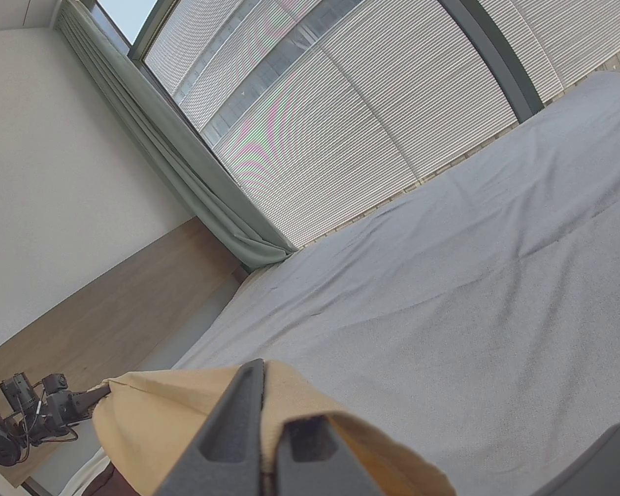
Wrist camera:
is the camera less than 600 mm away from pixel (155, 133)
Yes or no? No
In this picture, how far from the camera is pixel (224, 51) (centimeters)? 105.6 cm
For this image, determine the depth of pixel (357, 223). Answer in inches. 43.9 in
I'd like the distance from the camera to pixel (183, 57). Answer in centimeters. 111.4 cm
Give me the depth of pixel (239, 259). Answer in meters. 1.504 m
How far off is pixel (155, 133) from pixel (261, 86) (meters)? 0.645 m
